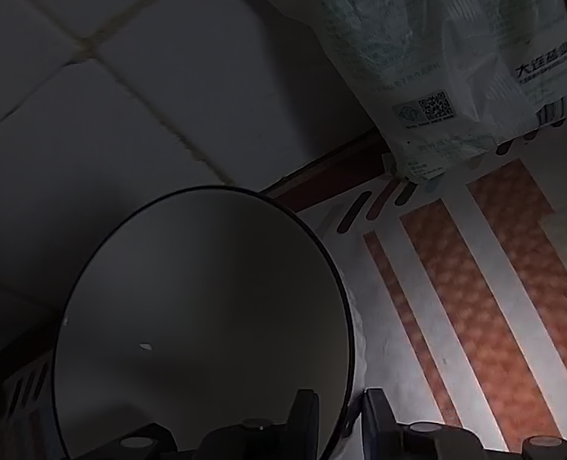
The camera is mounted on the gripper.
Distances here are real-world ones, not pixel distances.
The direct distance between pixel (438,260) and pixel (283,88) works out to eleven centimetres.
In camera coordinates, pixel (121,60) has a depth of twenty-one centimetres.
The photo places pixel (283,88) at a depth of twenty-five centimetres.
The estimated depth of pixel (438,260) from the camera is twenty-three centimetres.
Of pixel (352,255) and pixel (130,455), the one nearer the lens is pixel (130,455).
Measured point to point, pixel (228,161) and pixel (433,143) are eleven centimetres apart.
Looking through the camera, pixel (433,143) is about twenty-two centimetres away.
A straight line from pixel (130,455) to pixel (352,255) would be eighteen centimetres long.
